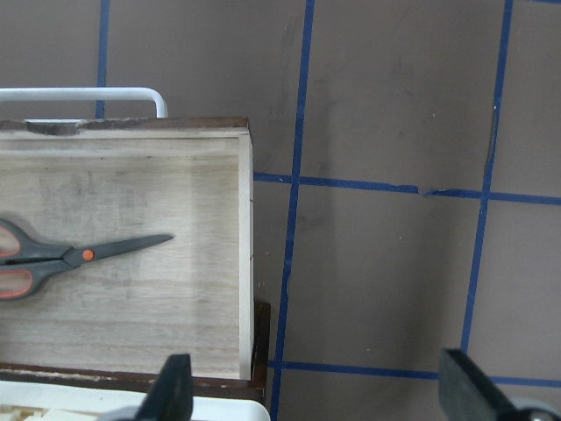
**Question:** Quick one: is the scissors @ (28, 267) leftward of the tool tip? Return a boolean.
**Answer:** true

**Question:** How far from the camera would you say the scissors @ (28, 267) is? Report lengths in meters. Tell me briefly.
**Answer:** The scissors @ (28, 267) lies at roughly 0.370 metres from the camera.

